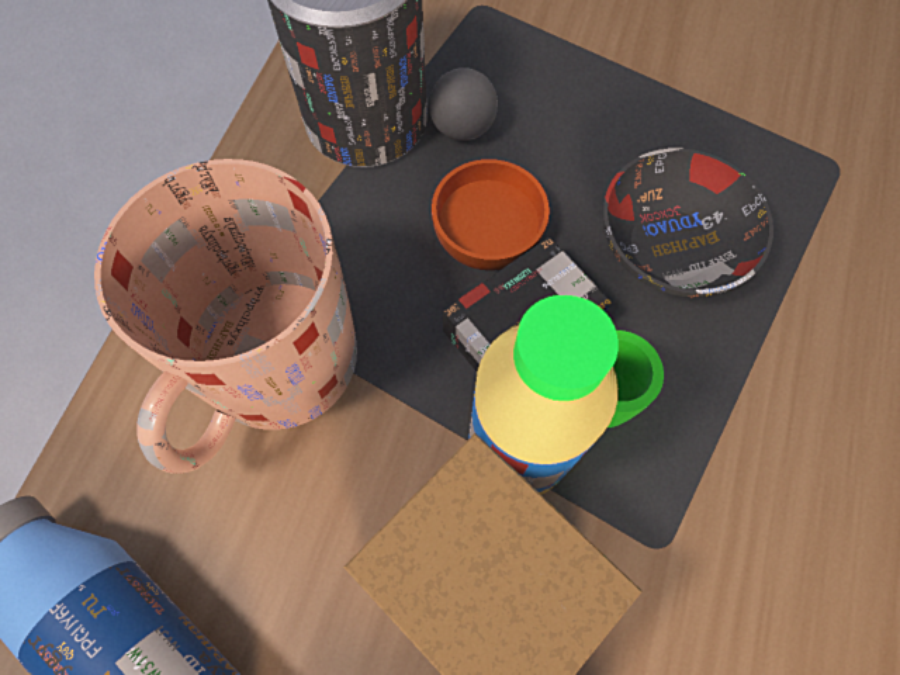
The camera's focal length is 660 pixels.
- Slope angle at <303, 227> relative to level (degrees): 89
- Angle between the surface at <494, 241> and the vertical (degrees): 90
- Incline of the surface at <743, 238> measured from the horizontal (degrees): 51
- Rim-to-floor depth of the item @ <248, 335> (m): 0.101
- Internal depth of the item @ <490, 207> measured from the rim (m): 0.014
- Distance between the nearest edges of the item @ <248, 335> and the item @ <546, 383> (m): 0.064
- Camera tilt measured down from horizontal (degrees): 68
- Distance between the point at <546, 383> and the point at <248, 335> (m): 0.205
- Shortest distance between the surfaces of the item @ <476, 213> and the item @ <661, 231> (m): 0.029
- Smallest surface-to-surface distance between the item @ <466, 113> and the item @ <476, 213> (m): 0.019
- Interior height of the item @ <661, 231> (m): 0.027
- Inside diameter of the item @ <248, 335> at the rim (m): 0.084
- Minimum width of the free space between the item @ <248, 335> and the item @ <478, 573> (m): 0.069
